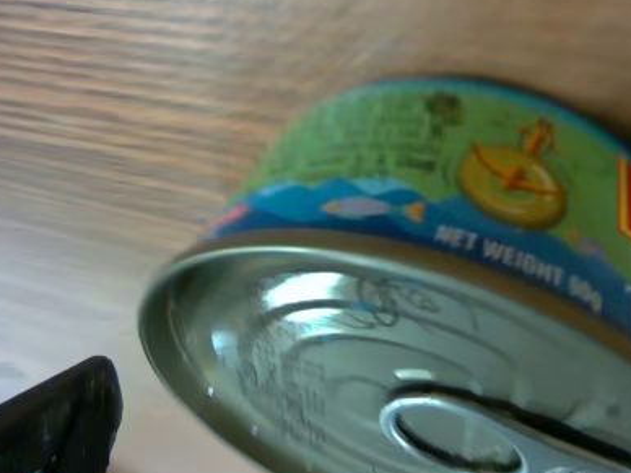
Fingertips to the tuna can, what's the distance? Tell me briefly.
roughly 5.1 cm
